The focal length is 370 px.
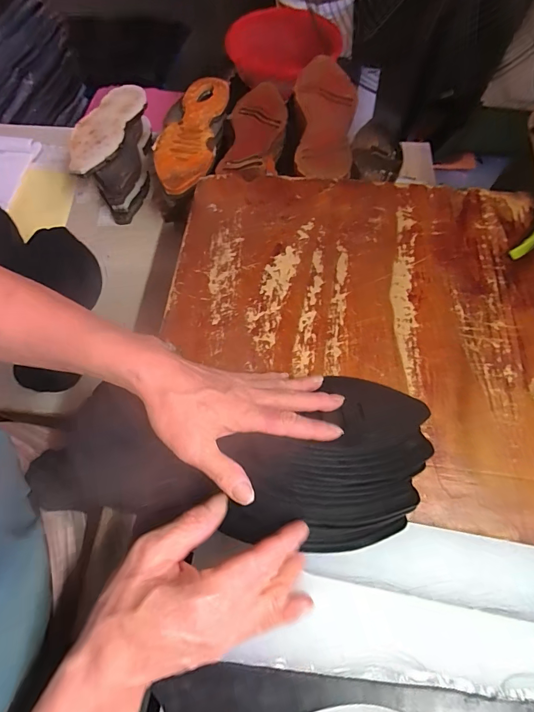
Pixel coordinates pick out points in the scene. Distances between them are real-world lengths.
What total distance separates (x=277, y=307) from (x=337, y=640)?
0.308 meters

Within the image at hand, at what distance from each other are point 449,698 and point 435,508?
5.06 inches

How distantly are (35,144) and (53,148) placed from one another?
4.0cm

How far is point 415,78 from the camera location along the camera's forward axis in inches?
36.96

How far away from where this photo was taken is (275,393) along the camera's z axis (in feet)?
1.141

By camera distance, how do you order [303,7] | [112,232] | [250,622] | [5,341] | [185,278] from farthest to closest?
[303,7] > [112,232] > [185,278] > [5,341] > [250,622]

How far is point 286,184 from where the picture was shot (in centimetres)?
49.9

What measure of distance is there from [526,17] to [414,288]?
1.475m

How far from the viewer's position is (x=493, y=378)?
405 mm

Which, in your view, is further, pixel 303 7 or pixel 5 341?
pixel 303 7

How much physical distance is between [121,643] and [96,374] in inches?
7.19

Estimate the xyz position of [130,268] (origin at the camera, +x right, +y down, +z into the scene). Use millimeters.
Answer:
(-266, -172, 700)

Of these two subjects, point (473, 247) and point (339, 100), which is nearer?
point (473, 247)

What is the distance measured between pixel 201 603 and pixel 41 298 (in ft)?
0.831

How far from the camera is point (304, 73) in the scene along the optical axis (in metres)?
0.688

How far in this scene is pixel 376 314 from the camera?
0.431 m

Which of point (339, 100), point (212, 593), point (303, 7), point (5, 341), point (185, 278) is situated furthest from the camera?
point (303, 7)

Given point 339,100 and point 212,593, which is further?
point 339,100

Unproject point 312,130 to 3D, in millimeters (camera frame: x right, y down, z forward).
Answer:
(78, -391, 625)

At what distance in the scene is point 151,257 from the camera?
706 millimetres

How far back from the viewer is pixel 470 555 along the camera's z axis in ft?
1.056

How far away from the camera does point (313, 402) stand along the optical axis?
0.354 metres

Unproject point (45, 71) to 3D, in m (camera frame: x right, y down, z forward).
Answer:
(-0.887, -1.143, 1.382)
